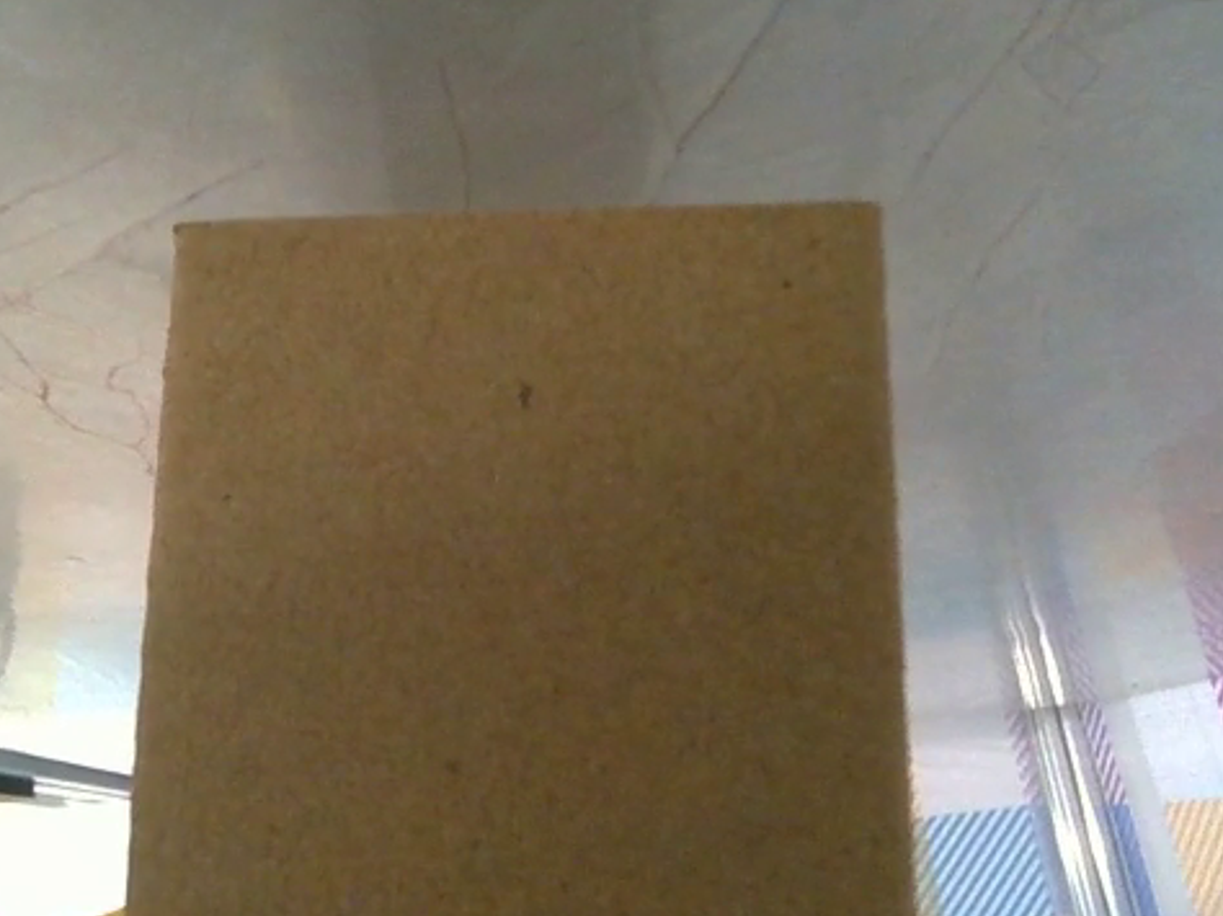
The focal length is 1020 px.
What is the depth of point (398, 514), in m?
0.061
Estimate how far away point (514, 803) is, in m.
0.058
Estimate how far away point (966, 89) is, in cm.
8.7
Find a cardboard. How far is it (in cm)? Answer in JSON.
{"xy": [517, 692], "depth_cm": 5.9}
